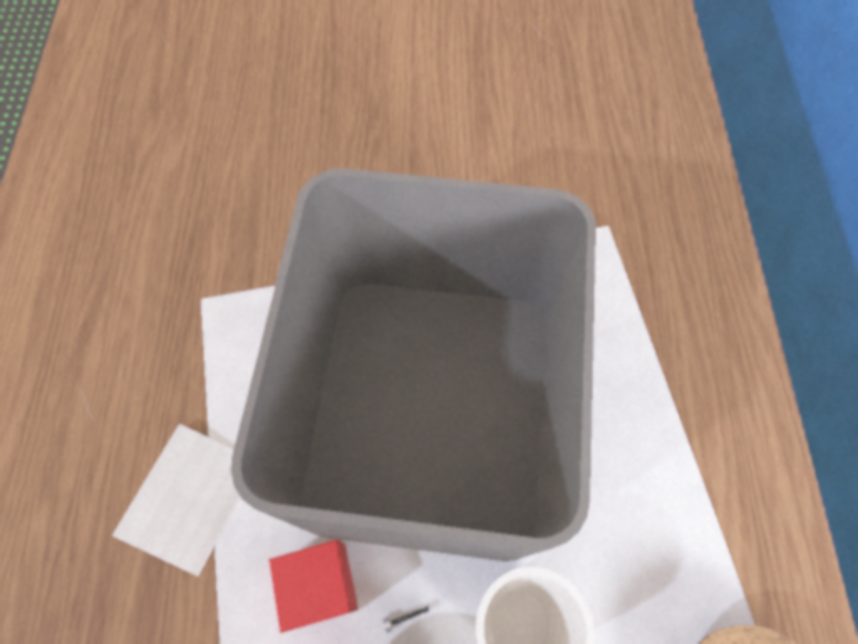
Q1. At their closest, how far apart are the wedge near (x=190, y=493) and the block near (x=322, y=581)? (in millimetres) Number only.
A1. 50

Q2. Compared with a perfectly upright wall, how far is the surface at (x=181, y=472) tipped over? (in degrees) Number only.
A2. 81

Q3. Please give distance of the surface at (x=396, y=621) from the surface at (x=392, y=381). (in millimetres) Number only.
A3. 167

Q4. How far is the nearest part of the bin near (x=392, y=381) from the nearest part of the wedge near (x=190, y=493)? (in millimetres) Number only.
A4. 32

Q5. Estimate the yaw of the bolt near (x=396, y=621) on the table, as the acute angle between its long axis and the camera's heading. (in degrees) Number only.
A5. 72

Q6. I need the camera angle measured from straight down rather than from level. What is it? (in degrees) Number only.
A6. 23

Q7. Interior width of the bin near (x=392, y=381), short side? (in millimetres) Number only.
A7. 169

